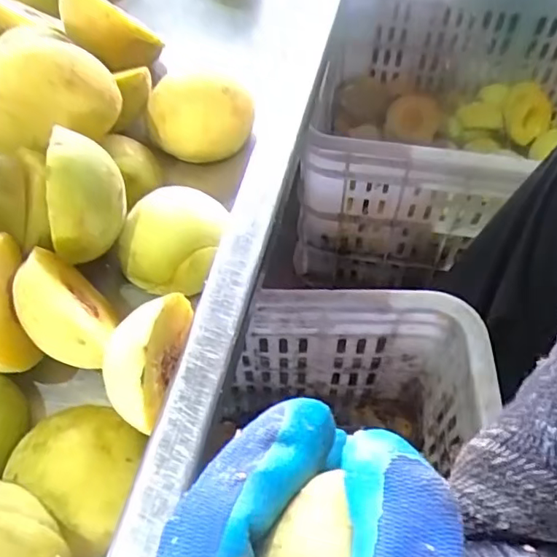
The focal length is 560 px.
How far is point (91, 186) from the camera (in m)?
0.25
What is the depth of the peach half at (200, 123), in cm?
33.9
